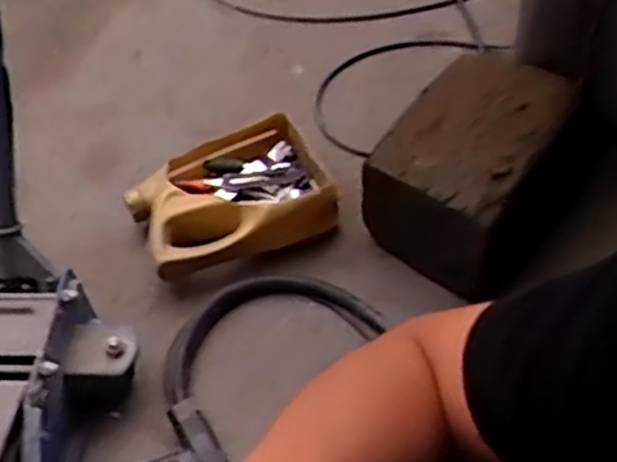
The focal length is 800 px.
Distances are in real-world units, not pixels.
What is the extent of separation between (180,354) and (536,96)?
614 millimetres

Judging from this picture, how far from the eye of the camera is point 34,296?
39.97 inches

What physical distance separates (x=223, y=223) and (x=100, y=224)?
266 millimetres

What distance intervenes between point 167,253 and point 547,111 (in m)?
0.574

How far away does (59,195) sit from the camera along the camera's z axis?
1.311m

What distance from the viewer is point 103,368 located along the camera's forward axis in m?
1.004

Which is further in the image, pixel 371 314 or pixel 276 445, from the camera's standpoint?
pixel 371 314

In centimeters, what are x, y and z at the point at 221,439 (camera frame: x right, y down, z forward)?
(-10.9, 26.1, 100.9)

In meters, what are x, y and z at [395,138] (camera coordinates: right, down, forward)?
(0.122, -0.131, 1.136)

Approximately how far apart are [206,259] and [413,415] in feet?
2.665

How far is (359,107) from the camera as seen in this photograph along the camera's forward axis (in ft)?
4.628

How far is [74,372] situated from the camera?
1.008m

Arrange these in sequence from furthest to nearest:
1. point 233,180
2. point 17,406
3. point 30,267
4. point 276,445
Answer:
point 233,180
point 30,267
point 17,406
point 276,445

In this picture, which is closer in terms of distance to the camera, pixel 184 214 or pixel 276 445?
pixel 276 445

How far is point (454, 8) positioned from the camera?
5.106 feet

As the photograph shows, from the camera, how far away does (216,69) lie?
1.512m

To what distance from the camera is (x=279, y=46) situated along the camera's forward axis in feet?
5.034

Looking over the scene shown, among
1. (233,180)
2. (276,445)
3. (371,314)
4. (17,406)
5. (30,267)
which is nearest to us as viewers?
(276,445)

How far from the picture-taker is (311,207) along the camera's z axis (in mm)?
1158

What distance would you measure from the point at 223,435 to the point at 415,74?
0.793 meters

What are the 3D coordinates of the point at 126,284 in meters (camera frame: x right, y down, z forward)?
(-0.307, 0.090, 1.352)

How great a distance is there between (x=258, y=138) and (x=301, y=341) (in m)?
0.344
